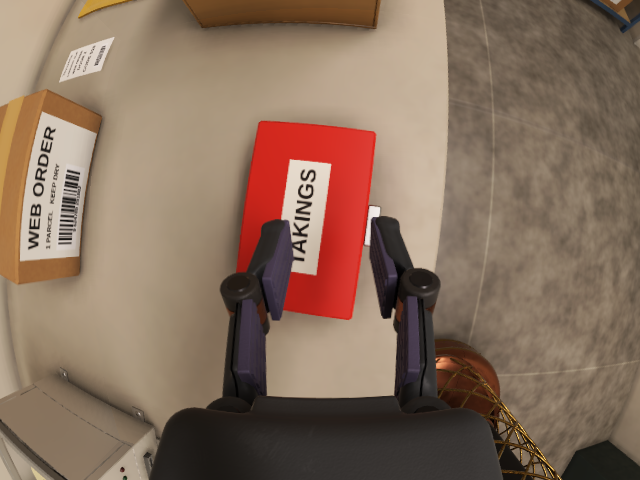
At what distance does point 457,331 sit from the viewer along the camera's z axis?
1123mm

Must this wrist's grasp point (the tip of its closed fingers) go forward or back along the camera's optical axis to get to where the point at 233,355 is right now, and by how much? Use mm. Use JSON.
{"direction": "back", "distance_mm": 58}

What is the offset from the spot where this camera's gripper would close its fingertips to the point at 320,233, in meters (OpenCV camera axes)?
(-0.005, -0.012, 0.071)

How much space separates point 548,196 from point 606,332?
92.2 centimetres

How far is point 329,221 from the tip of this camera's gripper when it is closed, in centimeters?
7.4

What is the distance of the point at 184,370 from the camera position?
26.9 cm

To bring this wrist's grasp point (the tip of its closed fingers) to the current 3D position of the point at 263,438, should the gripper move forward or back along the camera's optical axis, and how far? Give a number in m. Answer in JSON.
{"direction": "back", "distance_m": 0.090}

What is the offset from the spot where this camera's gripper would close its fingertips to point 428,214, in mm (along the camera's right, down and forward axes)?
(92, -30, 114)

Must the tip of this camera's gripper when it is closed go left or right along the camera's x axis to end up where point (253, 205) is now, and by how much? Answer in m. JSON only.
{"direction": "left", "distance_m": 0.053}

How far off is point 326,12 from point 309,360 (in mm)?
340

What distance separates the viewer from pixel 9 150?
17.9 cm

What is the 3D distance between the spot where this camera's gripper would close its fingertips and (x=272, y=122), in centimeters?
12.7

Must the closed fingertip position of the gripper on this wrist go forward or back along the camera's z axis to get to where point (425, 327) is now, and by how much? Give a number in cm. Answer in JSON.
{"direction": "back", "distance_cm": 5.3}

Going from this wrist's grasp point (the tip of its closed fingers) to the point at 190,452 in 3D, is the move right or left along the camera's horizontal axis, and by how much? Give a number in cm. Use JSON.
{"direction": "left", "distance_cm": 3.0}

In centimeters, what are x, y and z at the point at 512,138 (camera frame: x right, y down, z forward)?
(87.9, -46.3, 109.3)

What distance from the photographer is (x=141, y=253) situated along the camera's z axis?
0.888 ft

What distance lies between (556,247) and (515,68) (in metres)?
0.910

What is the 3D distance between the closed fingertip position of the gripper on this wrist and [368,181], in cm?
8.9

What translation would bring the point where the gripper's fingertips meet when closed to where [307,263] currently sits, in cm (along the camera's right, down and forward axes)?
(-1.4, 0.9, 7.2)

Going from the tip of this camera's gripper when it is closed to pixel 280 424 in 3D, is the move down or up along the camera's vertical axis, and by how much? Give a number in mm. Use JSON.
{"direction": "down", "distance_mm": 29}
